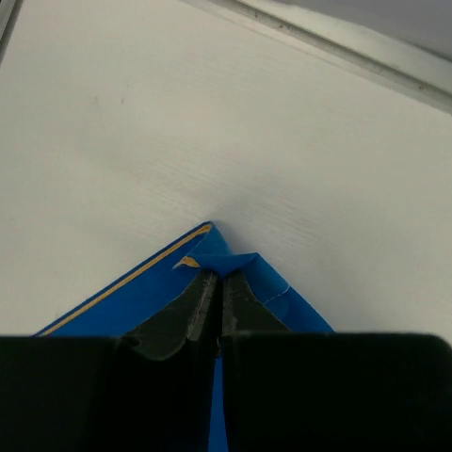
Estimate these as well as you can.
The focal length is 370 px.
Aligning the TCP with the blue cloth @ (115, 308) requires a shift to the left.
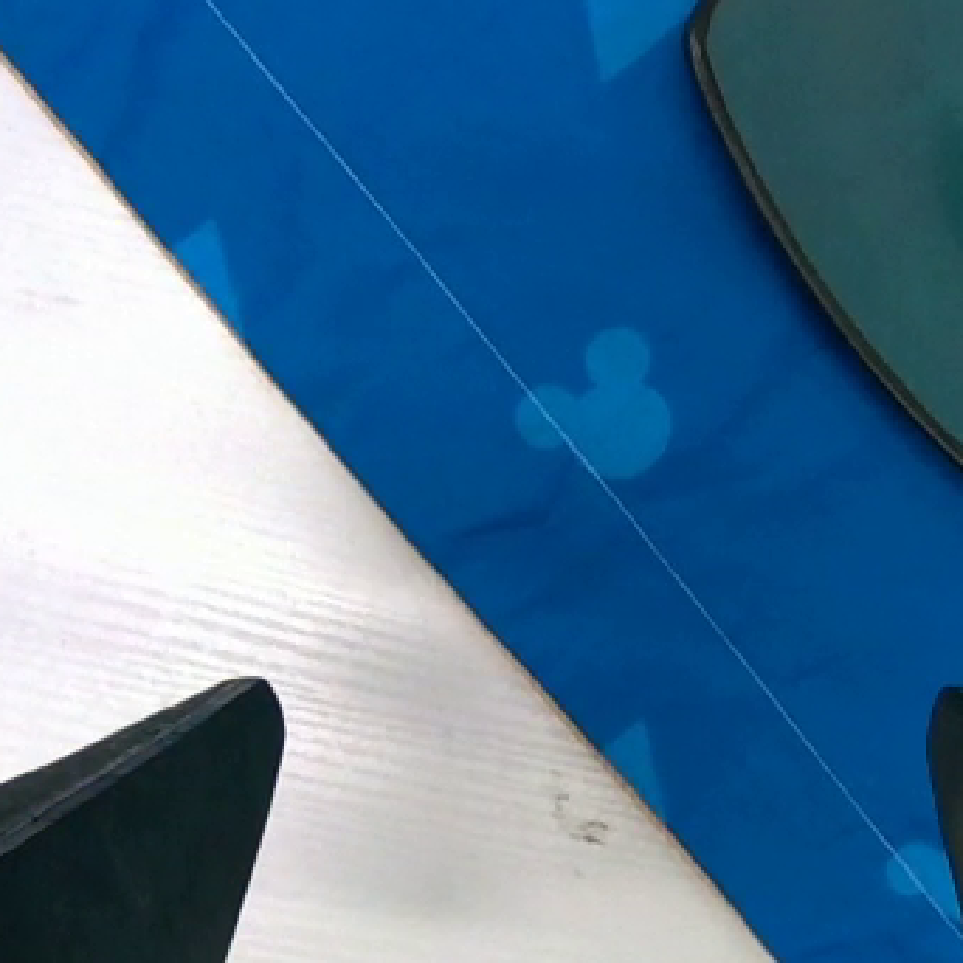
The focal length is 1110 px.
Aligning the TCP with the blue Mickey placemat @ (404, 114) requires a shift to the left.
